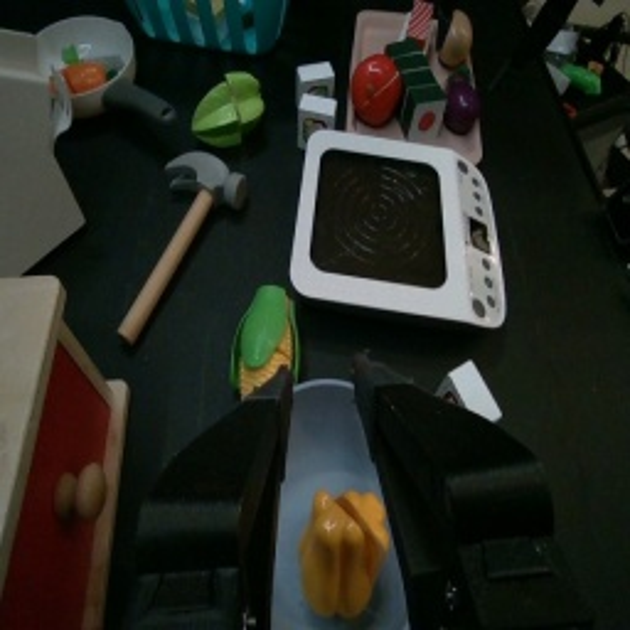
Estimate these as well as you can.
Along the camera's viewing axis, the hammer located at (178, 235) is 324 millimetres out.
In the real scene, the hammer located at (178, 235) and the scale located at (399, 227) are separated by 184 millimetres, point to point.
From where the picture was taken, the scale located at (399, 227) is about 312 millimetres away.
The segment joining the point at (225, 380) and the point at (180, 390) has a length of 33 millimetres.
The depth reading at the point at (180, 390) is 288 millimetres.
